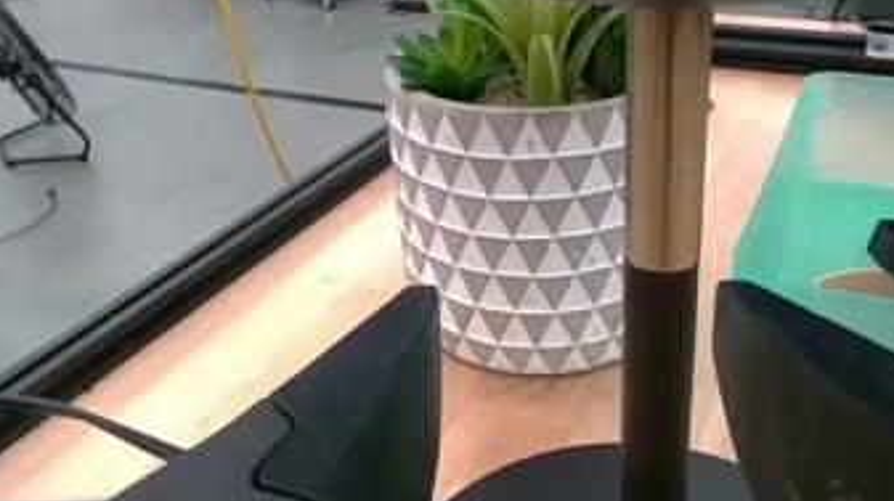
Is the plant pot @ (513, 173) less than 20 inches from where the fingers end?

yes

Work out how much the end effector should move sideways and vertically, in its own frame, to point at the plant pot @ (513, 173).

0.1 inches to the left, 2.7 inches down

